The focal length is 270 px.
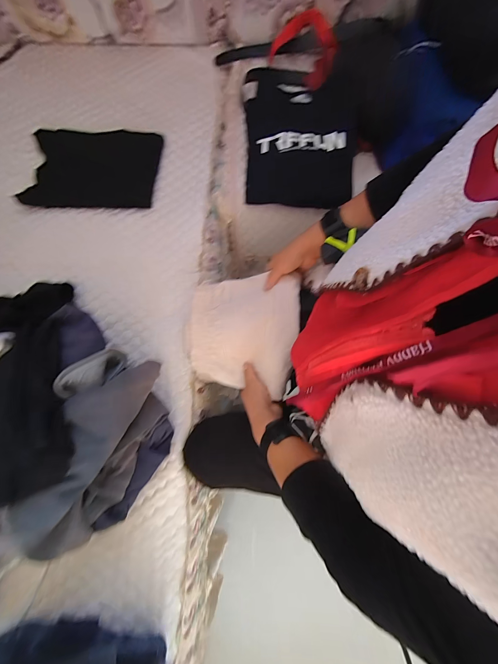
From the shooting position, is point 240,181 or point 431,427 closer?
point 431,427

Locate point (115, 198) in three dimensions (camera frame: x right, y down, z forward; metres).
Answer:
(-0.394, -0.394, 0.791)

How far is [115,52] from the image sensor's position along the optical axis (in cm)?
81.2

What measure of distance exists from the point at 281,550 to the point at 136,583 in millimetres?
1380

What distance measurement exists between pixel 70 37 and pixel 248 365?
1134 mm

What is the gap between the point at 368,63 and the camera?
67.4 centimetres

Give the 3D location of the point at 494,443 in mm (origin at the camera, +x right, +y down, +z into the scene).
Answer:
(123, 56, 134)

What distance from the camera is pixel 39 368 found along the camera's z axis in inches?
17.05

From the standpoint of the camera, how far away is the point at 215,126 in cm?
73.4

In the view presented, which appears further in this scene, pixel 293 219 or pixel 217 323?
pixel 293 219

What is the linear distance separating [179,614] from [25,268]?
781 millimetres

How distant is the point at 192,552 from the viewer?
0.503m

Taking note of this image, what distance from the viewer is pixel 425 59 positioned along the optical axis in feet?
2.103

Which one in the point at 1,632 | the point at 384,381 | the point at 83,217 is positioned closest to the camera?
the point at 384,381

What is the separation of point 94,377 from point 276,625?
62.45 inches

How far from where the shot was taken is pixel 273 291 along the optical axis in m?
0.508

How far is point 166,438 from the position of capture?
1.641ft

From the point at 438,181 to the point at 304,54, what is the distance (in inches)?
33.49

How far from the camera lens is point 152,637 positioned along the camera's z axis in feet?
1.449

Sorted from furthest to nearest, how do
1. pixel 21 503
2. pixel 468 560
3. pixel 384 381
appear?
1. pixel 21 503
2. pixel 384 381
3. pixel 468 560

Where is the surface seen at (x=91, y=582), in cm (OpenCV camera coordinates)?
(-28.4, 45.0, 48.4)

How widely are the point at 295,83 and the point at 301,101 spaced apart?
178 mm

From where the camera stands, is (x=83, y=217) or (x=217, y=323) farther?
(x=83, y=217)
